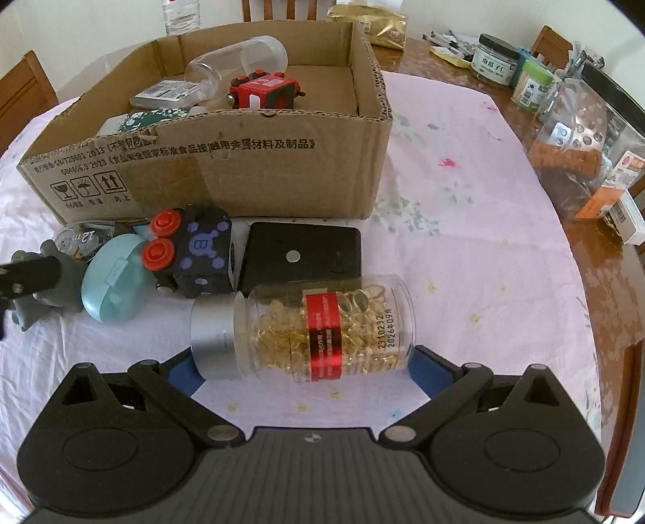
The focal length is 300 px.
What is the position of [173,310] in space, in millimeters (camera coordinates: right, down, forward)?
(-80, 19, 159)

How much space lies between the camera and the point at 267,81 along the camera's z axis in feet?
0.636

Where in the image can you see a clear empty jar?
(238,61)

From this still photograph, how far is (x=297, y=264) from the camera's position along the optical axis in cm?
16.5

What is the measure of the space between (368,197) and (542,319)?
145 mm

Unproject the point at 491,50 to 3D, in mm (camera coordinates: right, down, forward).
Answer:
(265, -337, 290)

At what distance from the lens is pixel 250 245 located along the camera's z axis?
0.559 feet

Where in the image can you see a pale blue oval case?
(113, 278)

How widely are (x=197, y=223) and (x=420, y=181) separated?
162mm

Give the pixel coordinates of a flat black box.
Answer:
(302, 254)

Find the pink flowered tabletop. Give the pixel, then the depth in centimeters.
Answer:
(464,226), 19.3 centimeters

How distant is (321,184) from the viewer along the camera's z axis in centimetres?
15.6

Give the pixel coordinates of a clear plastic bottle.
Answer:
(327, 329)

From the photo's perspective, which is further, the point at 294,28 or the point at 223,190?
the point at 294,28

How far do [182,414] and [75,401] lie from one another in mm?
38

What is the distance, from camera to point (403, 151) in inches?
8.98

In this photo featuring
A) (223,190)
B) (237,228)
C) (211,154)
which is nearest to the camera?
(211,154)

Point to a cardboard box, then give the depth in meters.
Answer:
(226,169), 0.147 meters

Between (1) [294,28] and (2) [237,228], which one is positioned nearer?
(2) [237,228]

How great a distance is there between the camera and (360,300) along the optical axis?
0.119 m

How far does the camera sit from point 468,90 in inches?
12.12

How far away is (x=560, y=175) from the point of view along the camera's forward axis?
0.201 metres

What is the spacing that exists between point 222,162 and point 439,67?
414 mm
